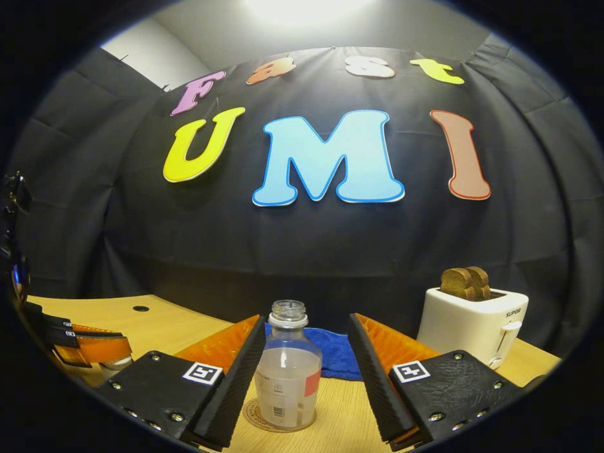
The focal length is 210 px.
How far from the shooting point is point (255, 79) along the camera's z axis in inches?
23.84

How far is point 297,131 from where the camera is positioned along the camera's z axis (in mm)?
488

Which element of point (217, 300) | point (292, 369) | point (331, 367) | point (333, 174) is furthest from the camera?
point (217, 300)

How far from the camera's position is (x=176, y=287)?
534 mm

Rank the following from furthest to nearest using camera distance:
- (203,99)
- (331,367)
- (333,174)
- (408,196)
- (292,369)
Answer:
1. (203,99)
2. (333,174)
3. (408,196)
4. (331,367)
5. (292,369)

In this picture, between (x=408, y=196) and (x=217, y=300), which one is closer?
(x=408, y=196)

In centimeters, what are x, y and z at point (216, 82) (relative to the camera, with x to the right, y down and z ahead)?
(-40.1, -76.2, 67.5)

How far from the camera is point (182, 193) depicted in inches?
21.61

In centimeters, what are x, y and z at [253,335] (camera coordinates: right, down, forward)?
(-3.1, 7.7, 11.2)

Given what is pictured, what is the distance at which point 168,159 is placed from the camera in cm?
59.3

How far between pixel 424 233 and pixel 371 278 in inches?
6.06

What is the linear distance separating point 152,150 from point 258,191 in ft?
2.04

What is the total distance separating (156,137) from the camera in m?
0.68

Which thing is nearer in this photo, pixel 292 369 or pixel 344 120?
pixel 292 369

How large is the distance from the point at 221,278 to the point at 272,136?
0.44 metres

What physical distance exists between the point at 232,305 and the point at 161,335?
0.22 metres

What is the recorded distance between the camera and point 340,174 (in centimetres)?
43.8

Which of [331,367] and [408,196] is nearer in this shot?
[331,367]

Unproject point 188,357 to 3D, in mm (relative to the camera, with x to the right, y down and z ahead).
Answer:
(-60, 77, 75)

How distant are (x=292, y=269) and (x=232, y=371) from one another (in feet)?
1.21

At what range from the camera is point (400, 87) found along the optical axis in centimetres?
43.9

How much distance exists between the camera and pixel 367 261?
40.1cm

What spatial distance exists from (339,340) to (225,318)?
1.035ft
